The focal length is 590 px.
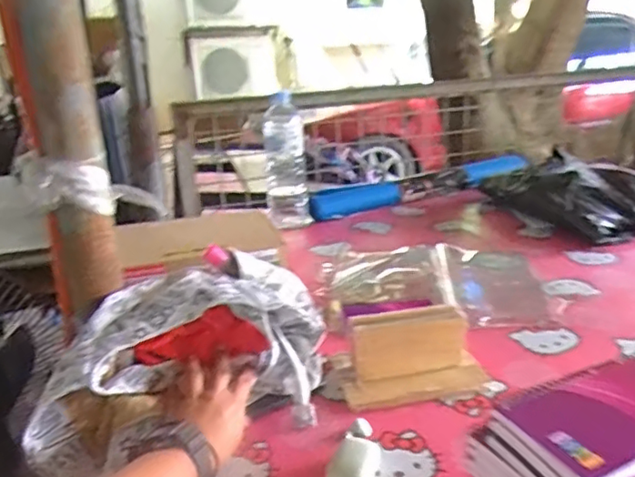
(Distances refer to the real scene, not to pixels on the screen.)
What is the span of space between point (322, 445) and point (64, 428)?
251 millimetres

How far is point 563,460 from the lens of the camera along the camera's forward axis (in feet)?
1.154

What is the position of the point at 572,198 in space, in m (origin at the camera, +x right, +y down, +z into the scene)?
(0.454, -0.070, 1.053)

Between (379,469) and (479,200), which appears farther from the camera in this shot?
(479,200)

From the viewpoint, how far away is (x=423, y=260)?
3.342 feet

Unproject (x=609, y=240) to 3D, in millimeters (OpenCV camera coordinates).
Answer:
(505, 4, 1023)

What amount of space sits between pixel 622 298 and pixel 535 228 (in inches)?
12.04

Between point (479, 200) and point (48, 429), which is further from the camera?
point (479, 200)

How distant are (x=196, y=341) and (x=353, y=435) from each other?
194 mm

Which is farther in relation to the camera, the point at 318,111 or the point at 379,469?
the point at 318,111

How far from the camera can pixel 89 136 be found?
616 millimetres

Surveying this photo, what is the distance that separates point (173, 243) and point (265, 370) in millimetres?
518

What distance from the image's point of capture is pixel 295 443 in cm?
58.8

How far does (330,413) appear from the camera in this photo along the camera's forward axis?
0.627 m

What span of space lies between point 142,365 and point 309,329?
0.178 m

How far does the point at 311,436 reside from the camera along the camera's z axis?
0.595m

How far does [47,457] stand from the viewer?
556mm

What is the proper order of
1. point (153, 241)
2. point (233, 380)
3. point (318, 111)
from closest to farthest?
point (233, 380) < point (153, 241) < point (318, 111)

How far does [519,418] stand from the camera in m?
0.386

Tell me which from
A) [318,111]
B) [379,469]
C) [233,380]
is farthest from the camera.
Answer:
[318,111]

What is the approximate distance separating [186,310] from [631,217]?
0.808 m

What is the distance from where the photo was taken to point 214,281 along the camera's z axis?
664 mm

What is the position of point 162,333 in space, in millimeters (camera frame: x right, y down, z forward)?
(-162, 99, 619)
